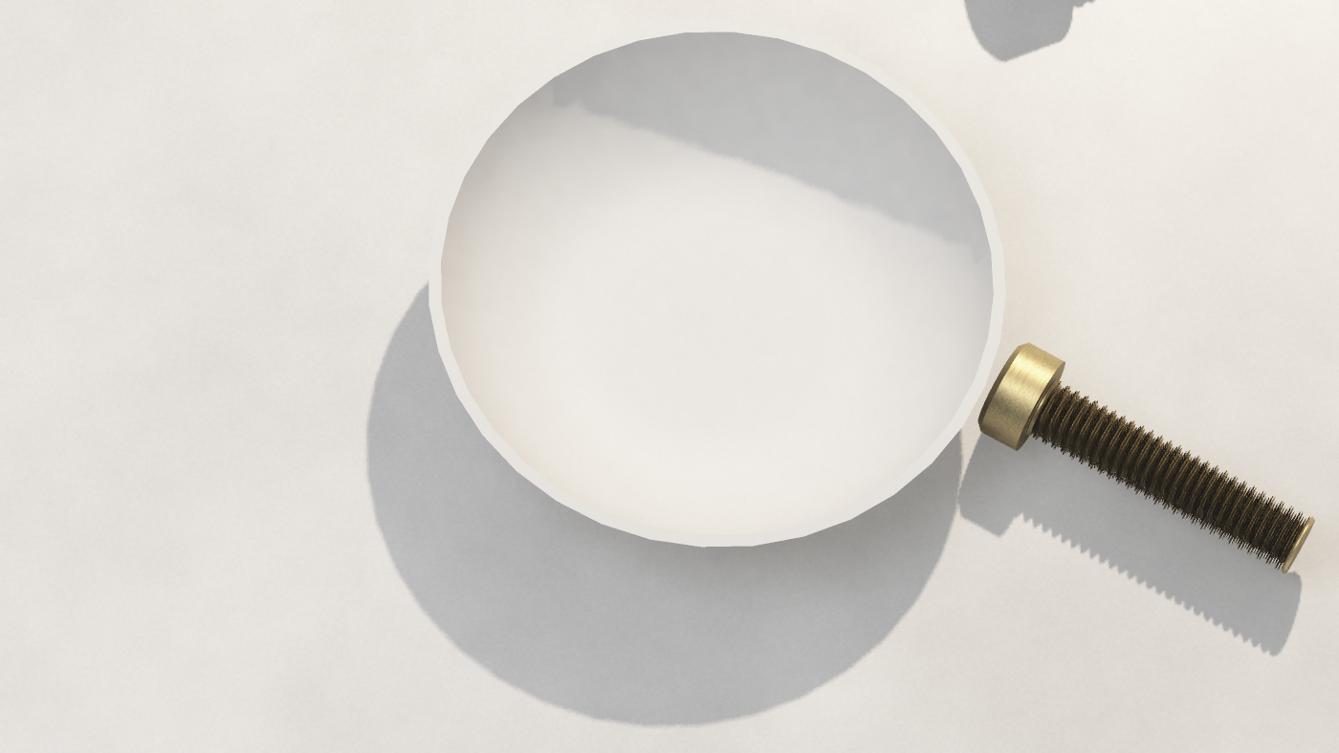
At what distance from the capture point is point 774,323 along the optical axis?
1183 mm

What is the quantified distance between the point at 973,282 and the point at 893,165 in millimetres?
39

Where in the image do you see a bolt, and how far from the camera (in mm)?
(1133, 456), 1156 mm

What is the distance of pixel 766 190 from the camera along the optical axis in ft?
3.926

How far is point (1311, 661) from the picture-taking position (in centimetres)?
115.6

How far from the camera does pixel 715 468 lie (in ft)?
3.826

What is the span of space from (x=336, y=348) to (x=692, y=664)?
0.120 meters

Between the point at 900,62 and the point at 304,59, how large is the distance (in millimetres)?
151

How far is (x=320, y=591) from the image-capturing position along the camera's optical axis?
115.6 centimetres

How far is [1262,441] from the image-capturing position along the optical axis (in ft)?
3.865

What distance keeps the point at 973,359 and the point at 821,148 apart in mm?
74

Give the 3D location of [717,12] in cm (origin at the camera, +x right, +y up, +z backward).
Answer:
(1.2, 9.3, -122.1)

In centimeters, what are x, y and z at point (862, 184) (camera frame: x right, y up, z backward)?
(4.8, 4.8, -119.1)

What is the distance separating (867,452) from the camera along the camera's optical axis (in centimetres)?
116.1

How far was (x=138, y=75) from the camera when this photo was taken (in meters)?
1.210
